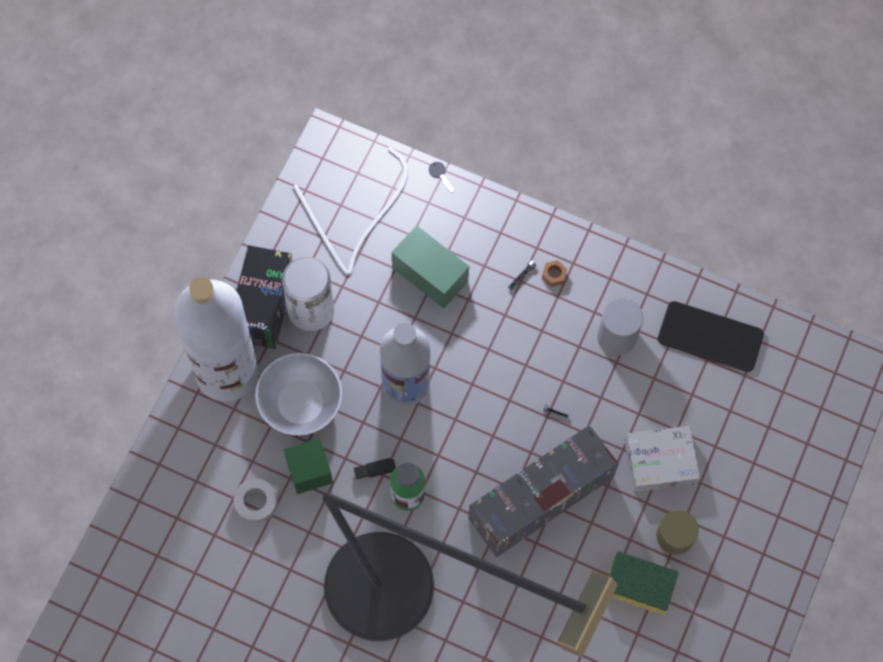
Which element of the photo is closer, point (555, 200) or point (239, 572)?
point (239, 572)

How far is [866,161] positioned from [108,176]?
153.0 centimetres

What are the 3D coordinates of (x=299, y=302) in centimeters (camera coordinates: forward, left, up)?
(238.2, 19.3, 3.9)

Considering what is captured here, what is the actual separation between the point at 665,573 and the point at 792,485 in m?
0.229

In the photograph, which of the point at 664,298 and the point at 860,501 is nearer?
the point at 664,298

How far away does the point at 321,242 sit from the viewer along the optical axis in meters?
2.538

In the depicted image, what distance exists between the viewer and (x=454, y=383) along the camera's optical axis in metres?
2.463

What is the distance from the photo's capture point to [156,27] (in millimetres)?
3647

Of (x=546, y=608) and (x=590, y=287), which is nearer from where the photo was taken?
(x=546, y=608)

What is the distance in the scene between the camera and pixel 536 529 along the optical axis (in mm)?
2382

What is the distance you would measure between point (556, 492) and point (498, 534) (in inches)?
3.86

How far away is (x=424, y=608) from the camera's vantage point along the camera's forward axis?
2.332m

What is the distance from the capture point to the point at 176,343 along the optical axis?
3398mm

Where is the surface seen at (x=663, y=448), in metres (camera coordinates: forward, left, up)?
(2.404, -0.304, -0.161)

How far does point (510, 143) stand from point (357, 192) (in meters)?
1.044

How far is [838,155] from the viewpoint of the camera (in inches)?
140.16

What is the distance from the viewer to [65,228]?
137.08 inches
